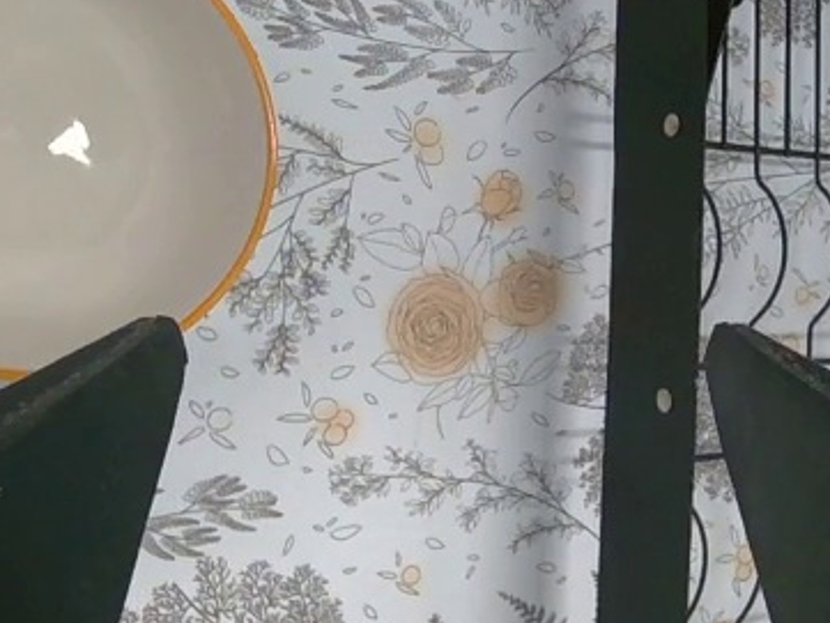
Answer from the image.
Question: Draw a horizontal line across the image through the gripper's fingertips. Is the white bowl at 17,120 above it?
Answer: Yes

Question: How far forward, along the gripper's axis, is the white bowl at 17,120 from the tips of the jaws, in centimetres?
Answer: Roughly 11.5 centimetres

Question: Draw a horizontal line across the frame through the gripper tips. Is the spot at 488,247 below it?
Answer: No

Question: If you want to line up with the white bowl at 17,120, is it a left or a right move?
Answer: Left

